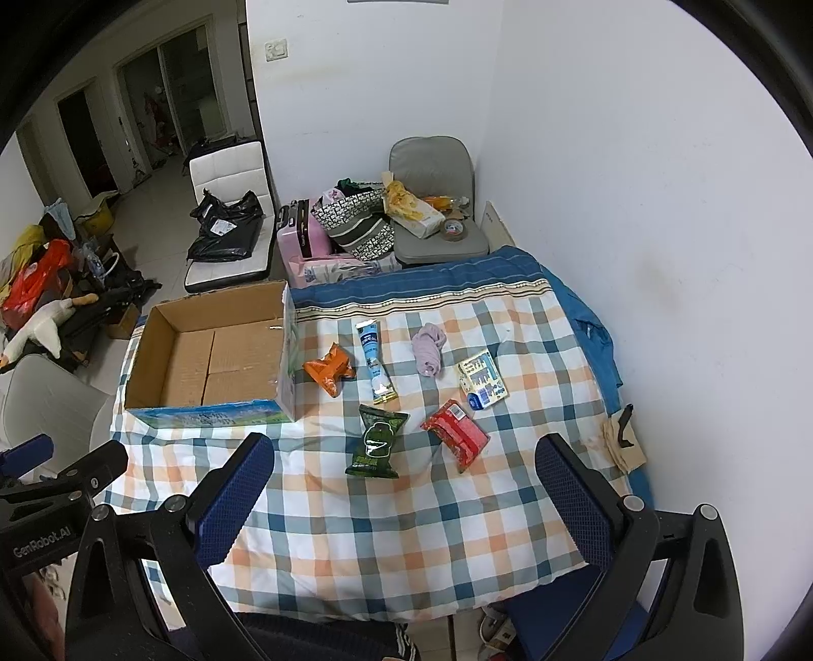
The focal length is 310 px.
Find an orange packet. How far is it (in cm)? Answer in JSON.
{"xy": [330, 376], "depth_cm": 53.9}
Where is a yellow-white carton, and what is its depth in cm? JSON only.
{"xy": [482, 380], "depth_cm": 53.4}
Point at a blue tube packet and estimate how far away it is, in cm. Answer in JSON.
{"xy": [374, 361], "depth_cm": 57.9}
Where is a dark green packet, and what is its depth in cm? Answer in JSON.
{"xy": [378, 443], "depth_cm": 47.3}
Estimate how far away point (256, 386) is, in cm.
55.4
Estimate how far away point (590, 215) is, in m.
0.619
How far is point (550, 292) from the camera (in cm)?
66.3
